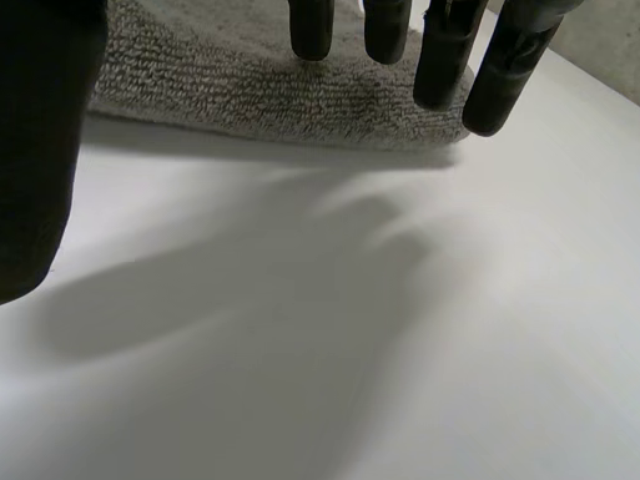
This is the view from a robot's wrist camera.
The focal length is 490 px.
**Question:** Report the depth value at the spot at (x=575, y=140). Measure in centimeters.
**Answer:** 39.5 centimeters

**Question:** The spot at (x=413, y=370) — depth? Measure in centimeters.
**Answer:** 16.3 centimeters

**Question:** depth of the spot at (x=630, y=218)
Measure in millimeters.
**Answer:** 309 millimeters

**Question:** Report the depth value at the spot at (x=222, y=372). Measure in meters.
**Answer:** 0.143 meters

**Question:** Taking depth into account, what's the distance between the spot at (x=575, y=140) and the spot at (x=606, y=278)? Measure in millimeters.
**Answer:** 196 millimeters

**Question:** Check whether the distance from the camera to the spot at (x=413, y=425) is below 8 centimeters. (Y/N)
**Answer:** N

